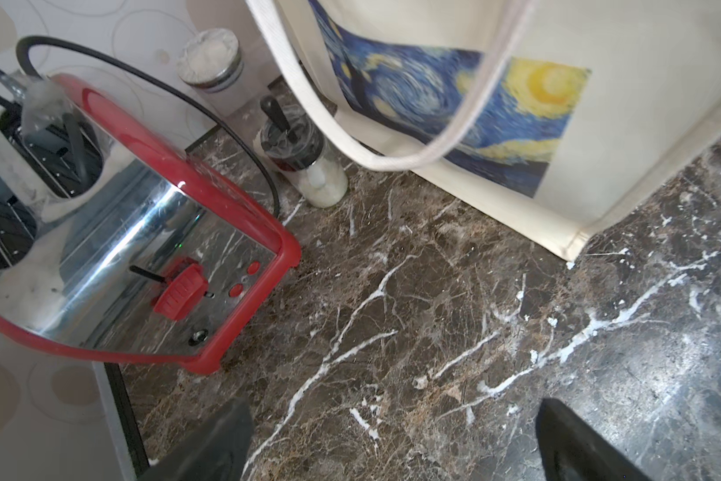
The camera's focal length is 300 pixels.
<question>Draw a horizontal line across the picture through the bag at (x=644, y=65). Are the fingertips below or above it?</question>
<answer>below</answer>
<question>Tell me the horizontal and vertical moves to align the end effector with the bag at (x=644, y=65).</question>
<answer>right by 0.127 m / up by 0.096 m</answer>
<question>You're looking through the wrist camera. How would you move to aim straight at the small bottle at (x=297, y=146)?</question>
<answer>left by 0.099 m / up by 0.035 m</answer>
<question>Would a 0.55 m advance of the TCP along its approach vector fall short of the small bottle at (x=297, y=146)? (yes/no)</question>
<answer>no</answer>
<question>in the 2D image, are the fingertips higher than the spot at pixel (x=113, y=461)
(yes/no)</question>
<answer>yes</answer>
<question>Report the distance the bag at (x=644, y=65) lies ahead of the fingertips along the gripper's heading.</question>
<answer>roughly 0.111 m</answer>
